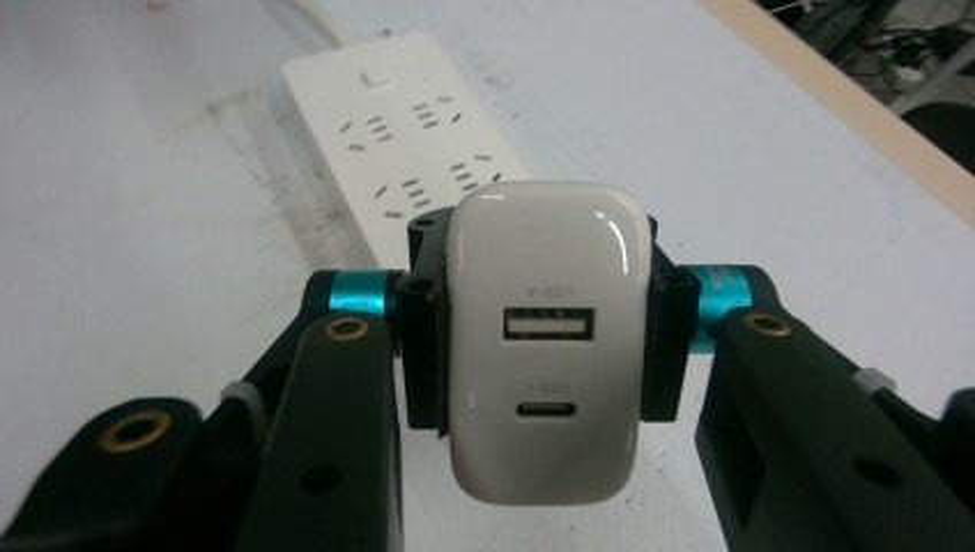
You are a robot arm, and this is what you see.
Suppose a lens blur is added that grows stronger with distance from the camera. Which of the power strip or the white plug adapter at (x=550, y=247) would be more blurred? Return JSON. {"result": "the power strip"}
If a sensor reports each object's distance from the lens in meters, which reading would be lower, the power strip or the white plug adapter? Return JSON. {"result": "the white plug adapter"}
If you rotated this photo by 180 degrees, would the power strip be the lower of the two, compared with the white plug adapter? Return JSON. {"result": "yes"}
